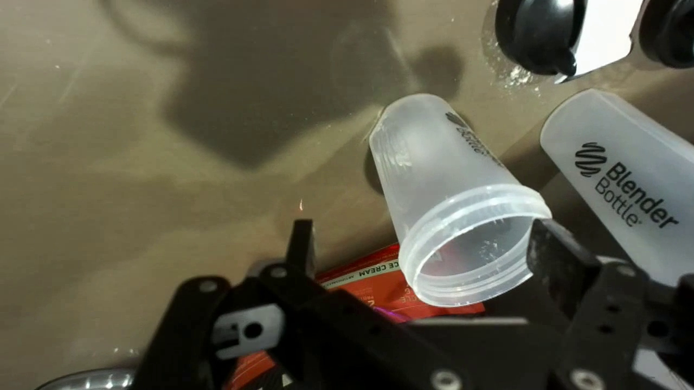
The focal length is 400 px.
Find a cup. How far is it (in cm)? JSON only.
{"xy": [434, 151], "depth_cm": 24.6}
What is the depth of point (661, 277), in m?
0.25
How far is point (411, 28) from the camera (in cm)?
26.6
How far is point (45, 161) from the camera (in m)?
0.27
